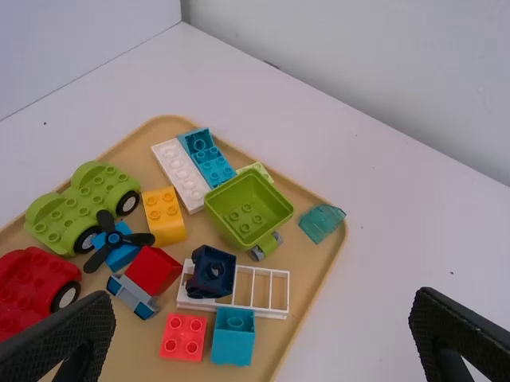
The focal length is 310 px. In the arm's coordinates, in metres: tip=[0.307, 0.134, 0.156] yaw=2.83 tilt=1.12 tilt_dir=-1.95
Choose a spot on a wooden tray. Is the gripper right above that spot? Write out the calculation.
Wooden tray: at (307, 307)
Going straight down, the gripper lands: below the picture
Error right in the picture ≈ 0.069 m
Error up in the picture ≈ 0.063 m
Picture right, in the arm's axes = (cos(yaw), sin(yaw)) = (cos(2.83), sin(2.83)) = (-0.952, 0.307)
Picture up, in the arm's axes = (-sin(yaw), cos(yaw)) = (-0.307, -0.952)
Move = error right × picture right + error up × picture up = 0.069 × (-0.952, 0.307) + 0.063 × (-0.307, -0.952) = (-0.085, -0.039) m
New position = tip + move = (0.307, 0.134) + (-0.085, -0.039) = (0.222, 0.095) m
Distance to move = √((-0.085)² + (-0.039)²) = 0.094 m
Lined up (within 0.02 m)? 0.094 ≥ 0.02, so no
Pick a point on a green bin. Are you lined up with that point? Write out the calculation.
Green bin: at (248, 208)
Going straight down, the gripper lands: below the picture
Error right in the picture ≈ 0.009 m
Error up in the picture ≈ 0.150 m
Picture right, in the arm's axes = (cos(yaw), sin(yaw)) = (cos(2.83), sin(2.83)) = (-0.952, 0.307)
Picture up, in the arm's axes = (-sin(yaw), cos(yaw)) = (-0.307, -0.952)
Move = error right × picture right + error up × picture up = 0.009 × (-0.952, 0.307) + 0.150 × (-0.307, -0.952) = (-0.055, -0.140) m
New position = tip + move = (0.307, 0.134) + (-0.055, -0.140) = (0.252, -0.006) m
Distance to move = √((-0.055)² + (-0.140)²) = 0.150 m
Lined up (within 0.02 m)? 0.150 ≥ 0.02, so no
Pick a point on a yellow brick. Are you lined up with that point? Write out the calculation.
Yellow brick: at (164, 216)
Going straight down, the gripper lands: below the picture
Error right in the picture ≈ -0.070 m
Error up in the picture ≈ 0.134 m
Picture right, in the arm's axes = (cos(yaw), sin(yaw)) = (cos(2.83), sin(2.83)) = (-0.952, 0.307)
Picture up, in the arm's axes = (-sin(yaw), cos(yaw)) = (-0.307, -0.952)
Move = error right × picture right + error up × picture up = -0.070 × (-0.952, 0.307) + 0.134 × (-0.307, -0.952) = (0.026, -0.149) m
New position = tip + move = (0.307, 0.134) + (0.026, -0.149) = (0.333, -0.015) m
Distance to move = √(0.026² + (-0.149)²) = 0.151 m
Lined up (within 0.02 m)? 0.151 ≥ 0.02, so no
